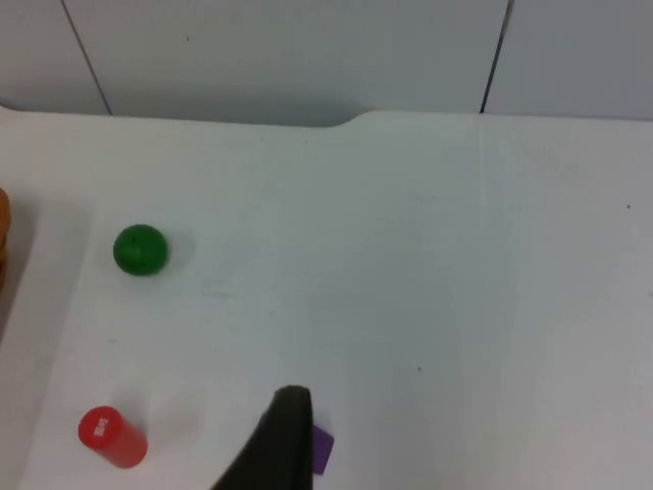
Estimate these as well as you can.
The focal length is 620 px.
**Question:** How far does the camera sit from the purple block?
**Answer:** I'd estimate 46.1 cm.

**Question:** check: width of the green ball < 3 cm? Reply YES or NO.
**Answer:** NO

**Question:** How far into the scene is the red cylinder, counting from the camera?
**Answer:** About 41.3 cm.

